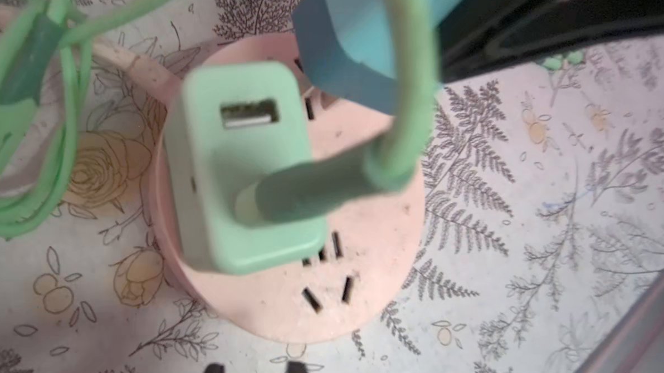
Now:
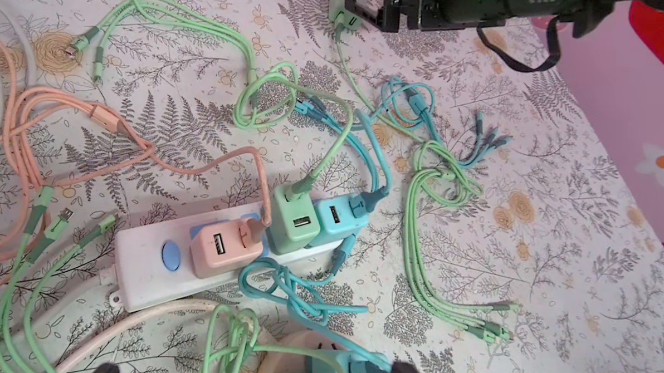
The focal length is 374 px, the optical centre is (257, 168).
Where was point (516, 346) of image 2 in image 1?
[588, 74]
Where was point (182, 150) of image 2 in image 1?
out of view
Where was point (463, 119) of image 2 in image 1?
out of view
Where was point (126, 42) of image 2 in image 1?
out of view
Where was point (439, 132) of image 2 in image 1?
out of view
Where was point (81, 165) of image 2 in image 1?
out of view
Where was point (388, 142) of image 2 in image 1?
out of view
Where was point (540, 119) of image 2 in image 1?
out of view
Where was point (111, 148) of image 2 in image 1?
out of view
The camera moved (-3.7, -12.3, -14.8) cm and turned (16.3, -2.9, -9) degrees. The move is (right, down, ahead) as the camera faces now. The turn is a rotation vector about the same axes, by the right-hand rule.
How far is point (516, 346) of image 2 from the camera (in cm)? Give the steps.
Same point in image 1: (588, 74)
Lens distortion: small, but non-square pixels can throw off triangulation
Estimated depth ~ 37.8 cm
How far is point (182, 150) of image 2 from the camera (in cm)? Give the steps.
Same point in image 1: out of view, so can't triangulate
Estimated depth ~ 33.7 cm
